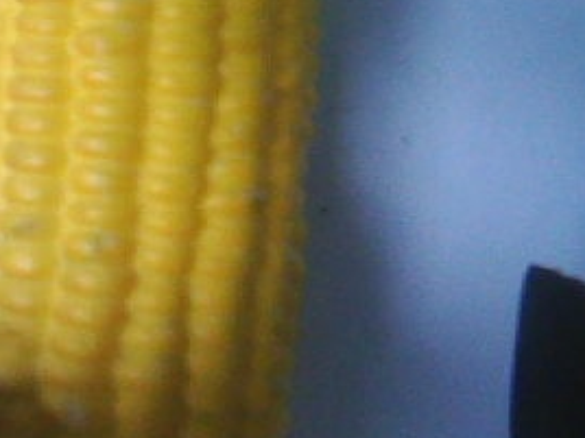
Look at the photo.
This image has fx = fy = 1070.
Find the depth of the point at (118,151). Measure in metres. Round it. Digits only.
0.11
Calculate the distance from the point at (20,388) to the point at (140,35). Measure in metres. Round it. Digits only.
0.04
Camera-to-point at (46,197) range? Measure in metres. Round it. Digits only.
0.11
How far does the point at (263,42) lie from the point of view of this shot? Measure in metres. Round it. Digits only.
0.12
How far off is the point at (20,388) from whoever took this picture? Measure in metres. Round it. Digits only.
0.11
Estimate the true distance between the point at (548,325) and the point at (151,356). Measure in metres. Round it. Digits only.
0.04
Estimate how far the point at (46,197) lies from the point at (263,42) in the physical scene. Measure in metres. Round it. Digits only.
0.03
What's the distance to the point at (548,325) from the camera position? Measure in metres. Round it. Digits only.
0.11
